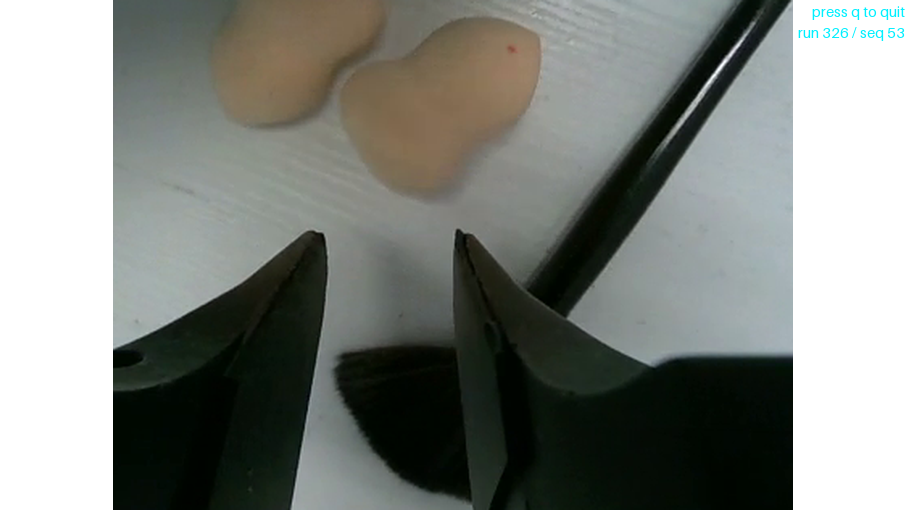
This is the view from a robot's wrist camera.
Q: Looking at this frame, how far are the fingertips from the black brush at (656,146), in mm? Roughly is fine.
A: 83
